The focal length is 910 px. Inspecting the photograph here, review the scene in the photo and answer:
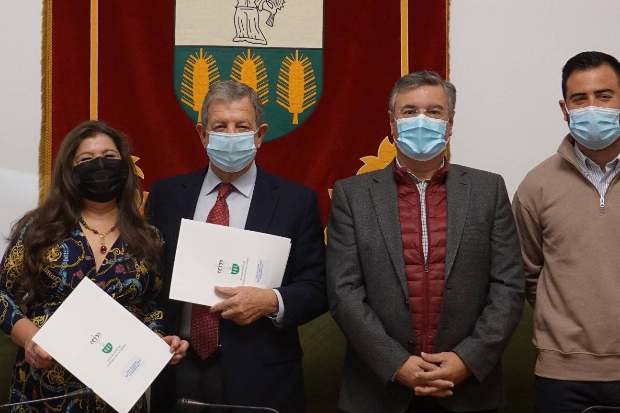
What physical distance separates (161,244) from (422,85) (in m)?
0.85

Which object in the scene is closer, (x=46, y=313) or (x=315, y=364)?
(x=46, y=313)

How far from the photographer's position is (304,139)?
361 centimetres

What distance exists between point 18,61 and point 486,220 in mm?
1990

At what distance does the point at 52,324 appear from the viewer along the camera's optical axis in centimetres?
209

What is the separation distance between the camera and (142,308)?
248cm

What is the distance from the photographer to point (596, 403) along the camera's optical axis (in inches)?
99.7

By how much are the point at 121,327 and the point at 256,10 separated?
185 cm

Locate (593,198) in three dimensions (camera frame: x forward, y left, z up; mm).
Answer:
(2603, -784, 22)

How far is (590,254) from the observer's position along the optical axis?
254cm

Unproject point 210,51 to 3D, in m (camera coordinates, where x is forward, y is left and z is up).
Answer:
(3.60, 0.39, 0.61)

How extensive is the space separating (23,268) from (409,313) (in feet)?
3.44

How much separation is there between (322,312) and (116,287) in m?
0.58

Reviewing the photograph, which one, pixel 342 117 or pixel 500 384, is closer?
pixel 500 384

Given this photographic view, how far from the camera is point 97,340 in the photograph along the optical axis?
6.89ft

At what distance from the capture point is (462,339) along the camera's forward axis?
2.52 metres

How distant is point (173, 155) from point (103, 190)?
1.08 meters

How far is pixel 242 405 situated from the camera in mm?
2315

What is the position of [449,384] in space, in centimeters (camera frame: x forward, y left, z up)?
(239, -36, -46)

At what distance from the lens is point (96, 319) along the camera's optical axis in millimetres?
2111

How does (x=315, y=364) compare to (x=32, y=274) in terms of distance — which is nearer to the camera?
(x=32, y=274)
